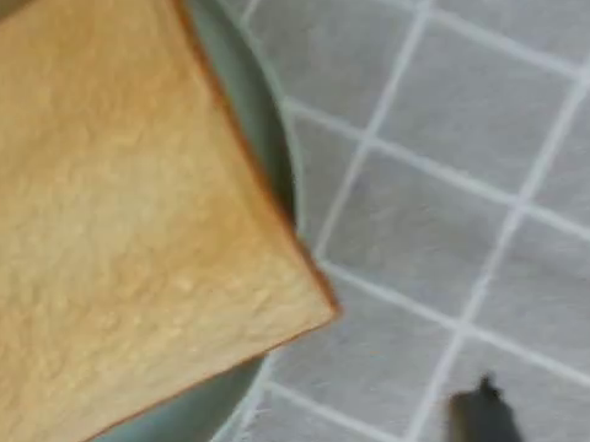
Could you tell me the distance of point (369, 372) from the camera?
13.47 inches

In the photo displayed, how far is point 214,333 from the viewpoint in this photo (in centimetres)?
29.6

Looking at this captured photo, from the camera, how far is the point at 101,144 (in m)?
0.306

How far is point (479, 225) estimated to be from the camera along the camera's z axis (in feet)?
1.090

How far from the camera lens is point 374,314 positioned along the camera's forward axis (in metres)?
0.340

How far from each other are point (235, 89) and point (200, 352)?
0.081m

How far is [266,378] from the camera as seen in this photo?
1.140 ft

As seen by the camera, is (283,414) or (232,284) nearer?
(232,284)

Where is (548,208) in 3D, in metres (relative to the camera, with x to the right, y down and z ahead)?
(0.073, -0.004, 0.328)

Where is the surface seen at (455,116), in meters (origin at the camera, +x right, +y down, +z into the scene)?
(0.047, -0.031, 0.328)

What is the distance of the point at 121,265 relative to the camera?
307mm

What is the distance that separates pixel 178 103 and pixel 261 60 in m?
0.031

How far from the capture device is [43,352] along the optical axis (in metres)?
0.307

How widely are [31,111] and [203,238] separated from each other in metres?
0.061

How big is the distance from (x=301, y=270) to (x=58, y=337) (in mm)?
70

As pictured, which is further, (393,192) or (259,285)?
(393,192)

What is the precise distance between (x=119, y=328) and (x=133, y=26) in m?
0.083

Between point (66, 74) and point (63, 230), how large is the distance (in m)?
0.043

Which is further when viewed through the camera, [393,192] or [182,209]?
[393,192]

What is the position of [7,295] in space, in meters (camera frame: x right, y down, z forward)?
(-0.081, 0.021, 0.312)

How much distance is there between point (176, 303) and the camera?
299 mm
